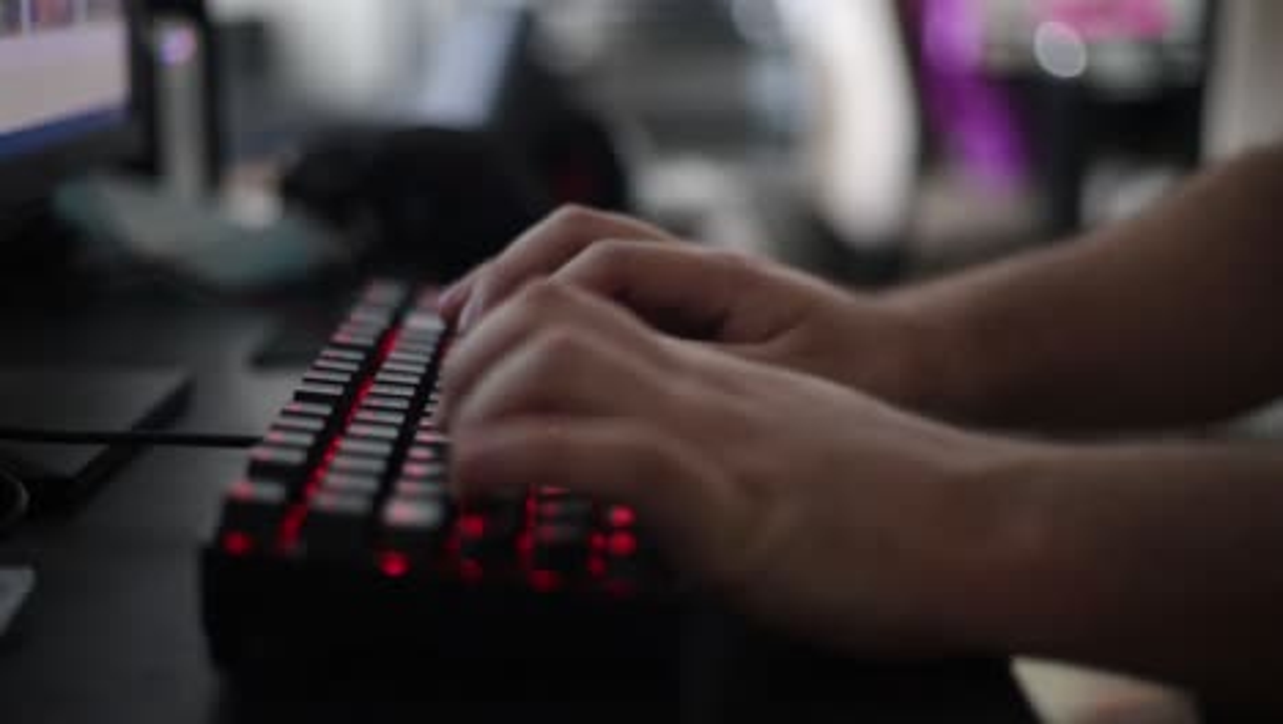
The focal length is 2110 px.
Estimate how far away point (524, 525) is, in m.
0.57
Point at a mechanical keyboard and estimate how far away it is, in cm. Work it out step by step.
Location: (401, 536)
Edge pixels: (248, 464), (670, 645)
Apparent span = √((670 - 248)² + (645 - 464)²) = 459 px
Physical span ≈ 12.0 cm
Distance = focal length × physical span / apparent span = 2110 × 12.0 / 459 = 55.2 cm
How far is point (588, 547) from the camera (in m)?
0.56
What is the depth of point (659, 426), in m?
0.57
